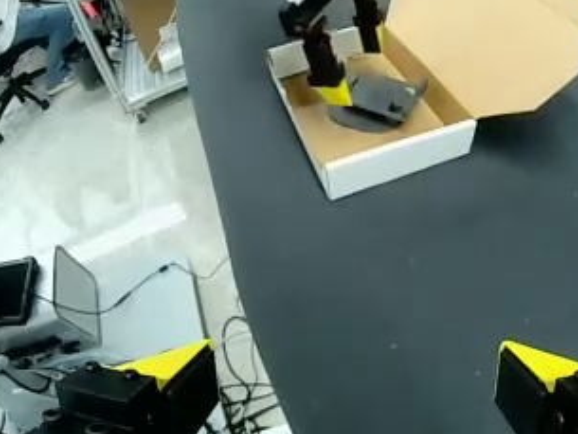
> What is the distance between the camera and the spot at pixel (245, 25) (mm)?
It's about 561 millimetres away.
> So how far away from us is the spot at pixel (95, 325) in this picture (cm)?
Approximately 102.4 centimetres.
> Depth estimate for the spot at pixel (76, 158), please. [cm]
About 167.1 centimetres.
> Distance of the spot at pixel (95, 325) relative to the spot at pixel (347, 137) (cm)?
97.3 centimetres
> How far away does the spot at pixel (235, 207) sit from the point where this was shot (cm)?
Its depth is about 36.3 centimetres.
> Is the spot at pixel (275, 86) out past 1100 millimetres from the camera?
No.
